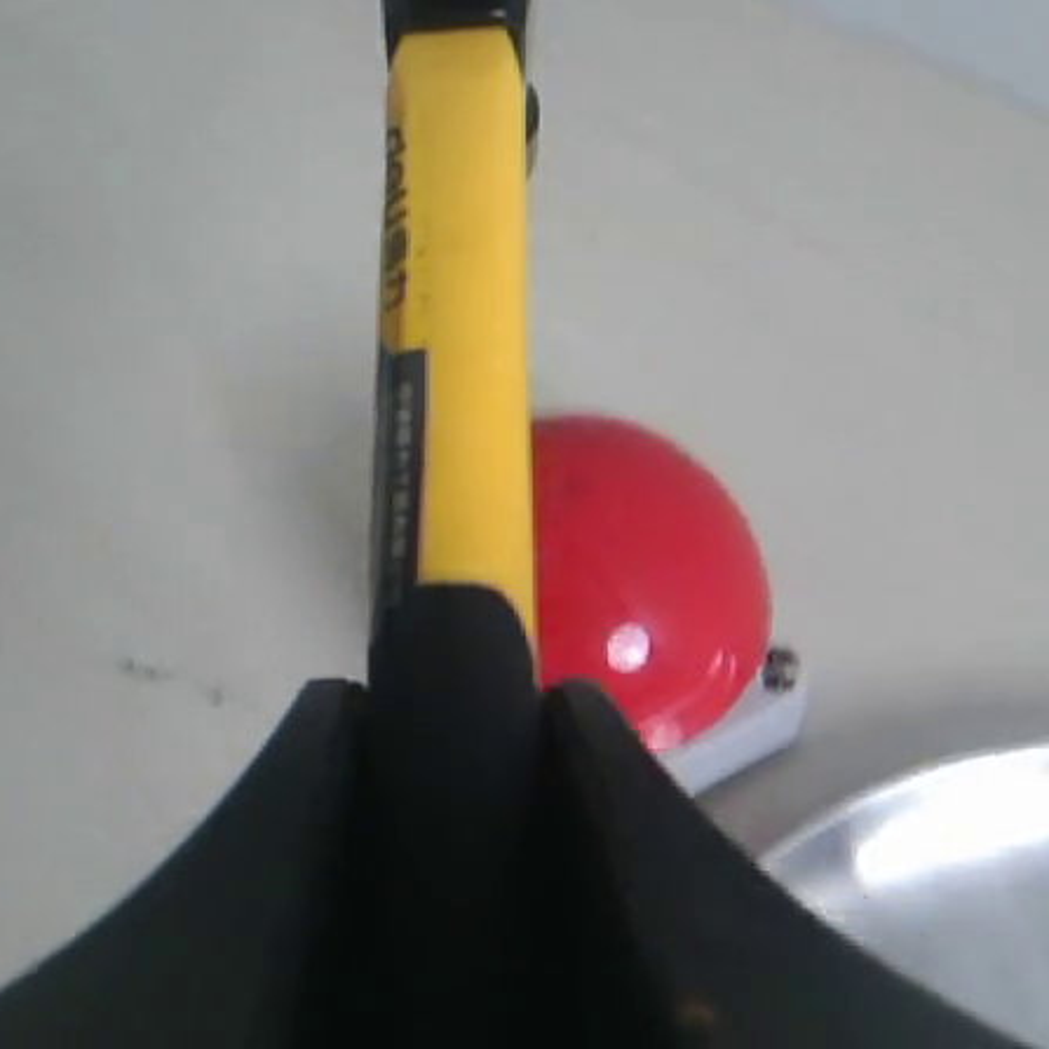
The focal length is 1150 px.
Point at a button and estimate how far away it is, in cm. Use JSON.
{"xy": [655, 573], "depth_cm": 25.2}
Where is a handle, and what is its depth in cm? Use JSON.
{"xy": [456, 278], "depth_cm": 11.3}
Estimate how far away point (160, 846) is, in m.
0.30
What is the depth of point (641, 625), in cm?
24.8
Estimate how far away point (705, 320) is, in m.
0.38
